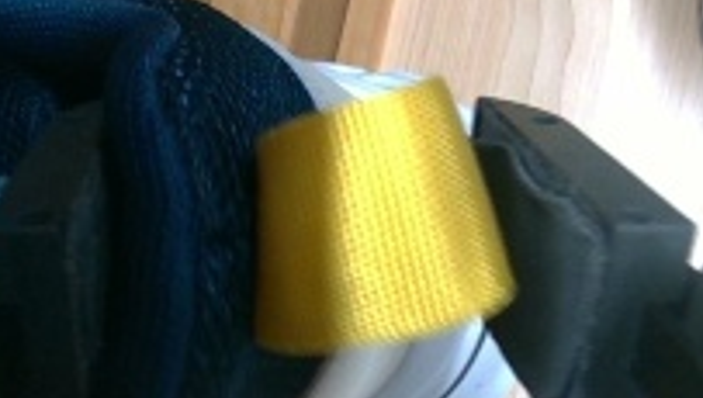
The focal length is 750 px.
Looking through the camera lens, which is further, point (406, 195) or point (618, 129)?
point (618, 129)

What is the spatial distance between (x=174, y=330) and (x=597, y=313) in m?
0.050

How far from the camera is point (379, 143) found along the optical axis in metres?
0.095

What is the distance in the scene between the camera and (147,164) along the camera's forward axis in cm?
9.5

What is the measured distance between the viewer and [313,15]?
37.6 cm

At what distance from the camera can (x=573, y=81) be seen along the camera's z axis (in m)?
0.363

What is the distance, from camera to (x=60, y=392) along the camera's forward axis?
3.18 inches

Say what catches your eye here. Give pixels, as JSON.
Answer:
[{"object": "shoe", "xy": [43, 216]}]

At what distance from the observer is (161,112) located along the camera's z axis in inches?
3.80

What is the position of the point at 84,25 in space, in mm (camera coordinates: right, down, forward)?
(-39, -25, 105)

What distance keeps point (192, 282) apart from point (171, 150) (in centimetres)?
1.7

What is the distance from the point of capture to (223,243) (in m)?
0.098

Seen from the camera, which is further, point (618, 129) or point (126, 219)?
point (618, 129)

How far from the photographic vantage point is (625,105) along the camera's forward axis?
359 millimetres

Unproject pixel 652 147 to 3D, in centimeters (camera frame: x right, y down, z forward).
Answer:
(13.3, -2.4, 35.6)

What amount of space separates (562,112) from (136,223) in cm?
29.8
